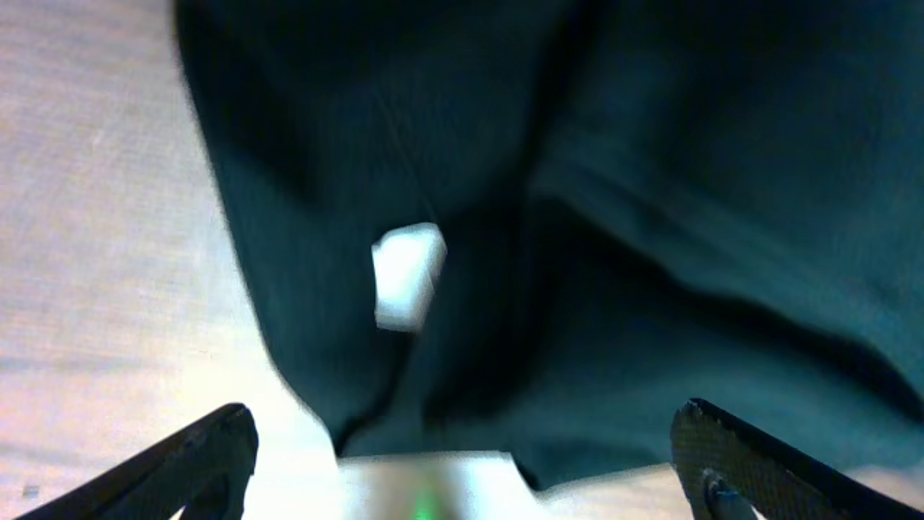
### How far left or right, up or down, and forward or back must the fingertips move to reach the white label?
Left 1.6 cm, up 0.5 cm, forward 5.7 cm.

